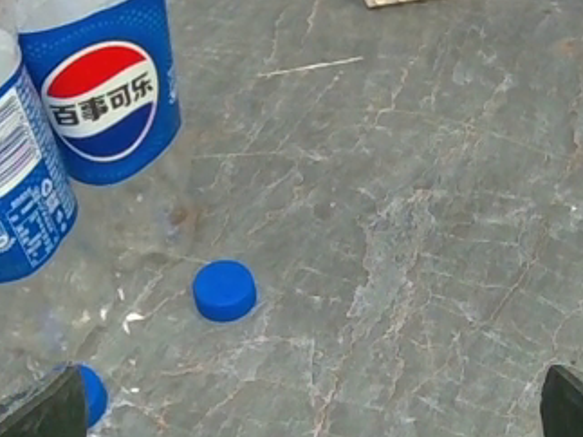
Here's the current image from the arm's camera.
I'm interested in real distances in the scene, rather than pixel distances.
From pixel (107, 374) to pixel (134, 121) it is 11.5 centimetres.
Between pixel (111, 353) and pixel (231, 125), the greater distance from the camera belongs to pixel (231, 125).
Pixel (109, 161) appears at a camera distance of 34.3 centimetres.
Between pixel (555, 399) and pixel (134, 121), the more distant from the lens is pixel (134, 121).
